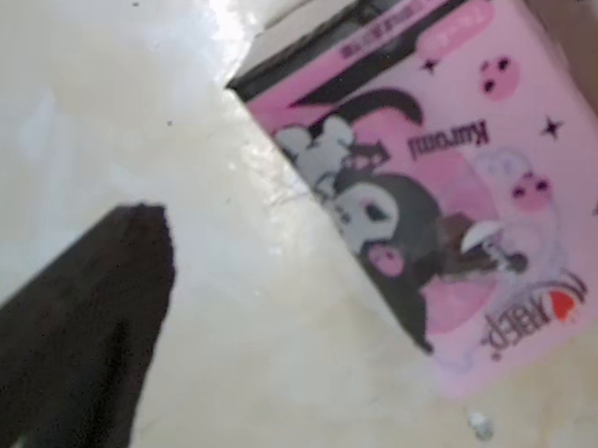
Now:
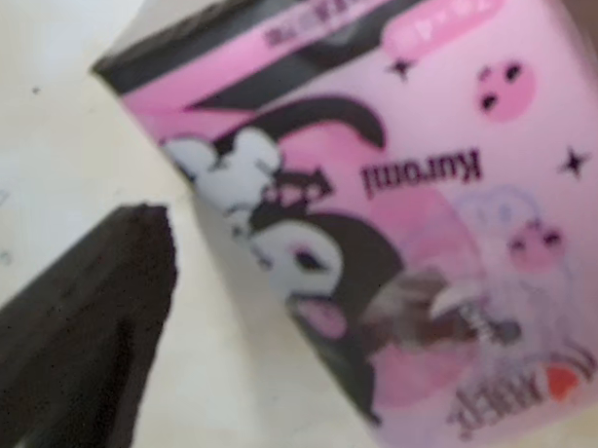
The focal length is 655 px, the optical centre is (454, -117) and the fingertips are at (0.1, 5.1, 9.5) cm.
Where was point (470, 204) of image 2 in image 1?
[483, 161]
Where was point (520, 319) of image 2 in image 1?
[526, 252]
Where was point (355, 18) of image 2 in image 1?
[397, 34]
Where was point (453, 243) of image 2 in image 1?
[473, 193]
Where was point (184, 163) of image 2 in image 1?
[289, 146]
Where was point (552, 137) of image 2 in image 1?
[535, 109]
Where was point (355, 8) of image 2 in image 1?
[397, 27]
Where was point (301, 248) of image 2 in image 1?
[369, 203]
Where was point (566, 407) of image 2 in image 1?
[568, 326]
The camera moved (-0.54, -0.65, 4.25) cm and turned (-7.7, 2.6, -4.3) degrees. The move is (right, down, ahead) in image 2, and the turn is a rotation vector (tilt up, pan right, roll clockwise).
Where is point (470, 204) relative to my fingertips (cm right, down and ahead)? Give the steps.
Match in image 1: (483, 161)
Lens distortion: small
Corrected for the turn = (483, 161) rotated by (7.7, -2.6, 4.3) degrees = (436, 62)
Shift in y = 62 - 204 = -142 px
Pixels from centre = 62 - (-117) = 179 px
Depth = (focal length * move down - pixels from centre * move ahead) / shift = (655 * (-0.65) - 179 * 4.25) / (-142) = (-425.75 - 760.75) / (-142) = -1186.5 / (-142) = 8.4 cm
Right of the camera ≈ 0.2 cm
Down from the camera ≈ 3.8 cm
From the fingertips = (right, down, depth) - fingertips = (0.2, 3.8, 8.4) - (0.1, 5.1, 9.5) = (0.1, -1.3, -1.1) cm
Between the fingers? maybe
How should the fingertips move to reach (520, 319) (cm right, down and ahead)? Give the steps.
Match in image 1: (526, 252)
Lens distortion: small
Corrected for the turn = (526, 252) rotated by (7.7, -2.6, 4.3) degrees = (470, 146)
Shift in y = 146 - 319 = -173 px
Pixels from centre = 146 - (-117) = 263 px
Depth = (focal length * move down - pixels from centre * move ahead) / shift = (655 * (-0.65) - 263 * 4.25) / (-173) = (-425.75 - 1117.75) / (-173) = -1543.5 / (-173) = 8.9 cm
Right of the camera ≈ 0.9 cm
Down from the camera ≈ 5.6 cm
From the fingertips = (right, down, depth) - fingertips = (0.9, 5.6, 8.9) - (0.1, 5.1, 9.5) = (0.8, 0.5, -0.6) cm
Between the fingers? yes
